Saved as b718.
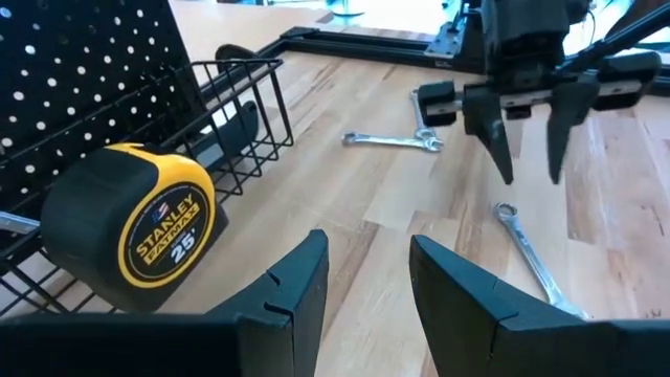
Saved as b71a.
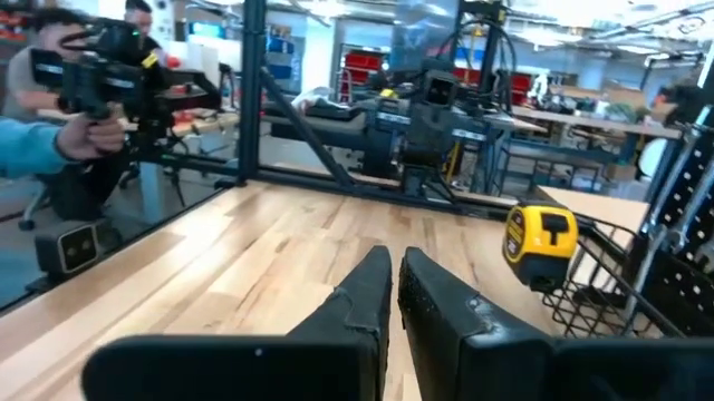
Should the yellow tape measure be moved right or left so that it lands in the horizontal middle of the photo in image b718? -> right
